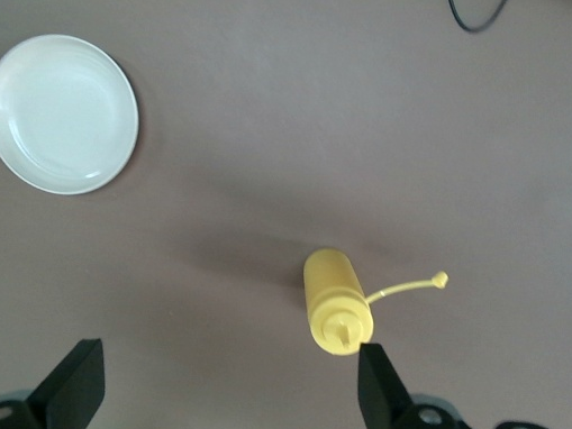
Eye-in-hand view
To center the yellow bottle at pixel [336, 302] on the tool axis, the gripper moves 85 mm to the right and 76 mm down.
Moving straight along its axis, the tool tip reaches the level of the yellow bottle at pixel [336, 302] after 254 mm.
